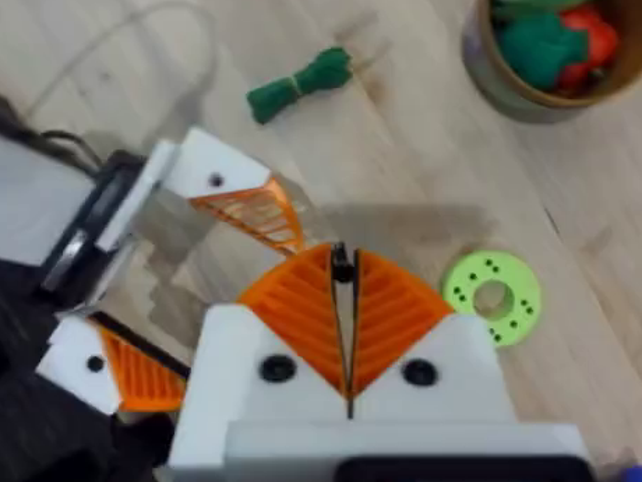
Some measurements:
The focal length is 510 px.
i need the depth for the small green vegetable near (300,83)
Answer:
That's 44.5 centimeters.
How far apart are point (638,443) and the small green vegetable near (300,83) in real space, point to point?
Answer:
They're about 46.5 centimeters apart.
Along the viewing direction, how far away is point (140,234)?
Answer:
The depth is 48.2 centimeters.
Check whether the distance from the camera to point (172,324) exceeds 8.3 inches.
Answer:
Yes.
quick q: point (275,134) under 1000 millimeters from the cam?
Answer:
Yes.
